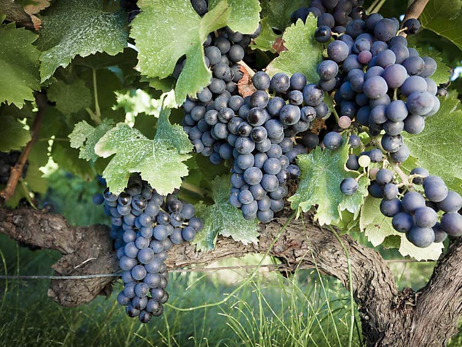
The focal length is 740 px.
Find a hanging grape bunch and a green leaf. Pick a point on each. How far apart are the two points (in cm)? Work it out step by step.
Hanging grape bunch: at (146, 242), depth ~ 81.4 cm
Green leaf: at (450, 147), depth ~ 76.6 cm
Offset across the image ~ 34.0 cm
Depth offset = 81.4 - 76.6 = 4.8 cm
Straight-line distance = sqrt(offset across the image**2 + depth offset**2) = sqrt(34.0**2 + 4.8**2) = 34.3 cm
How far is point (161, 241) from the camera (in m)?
0.827
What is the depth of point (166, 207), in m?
0.846
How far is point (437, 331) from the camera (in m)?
0.860
